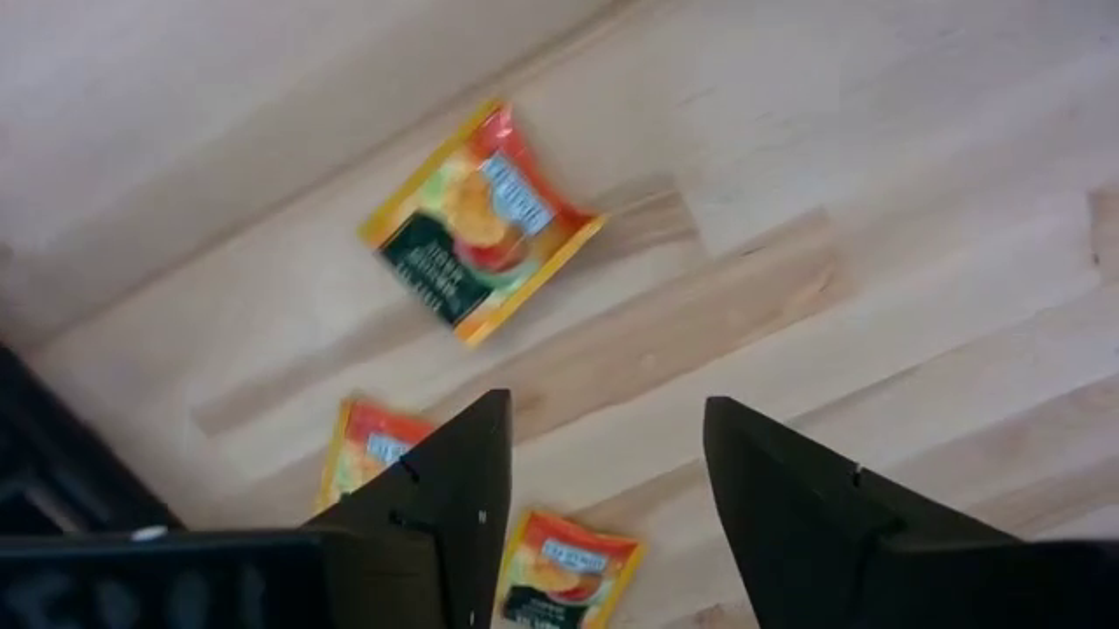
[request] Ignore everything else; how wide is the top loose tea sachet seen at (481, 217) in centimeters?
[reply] roughly 6.8 centimeters
